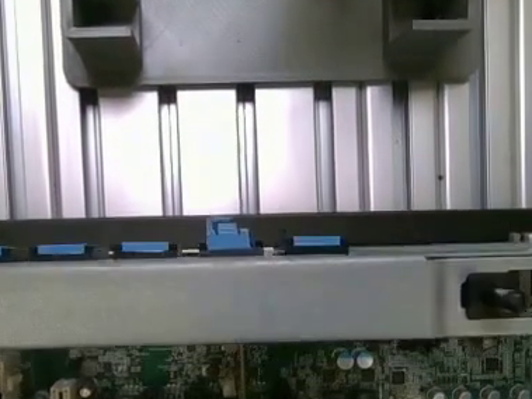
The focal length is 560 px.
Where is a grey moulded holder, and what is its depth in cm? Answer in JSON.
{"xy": [193, 7], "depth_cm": 26.9}
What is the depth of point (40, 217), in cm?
27.7
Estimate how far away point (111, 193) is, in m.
0.278
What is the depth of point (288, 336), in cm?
11.1
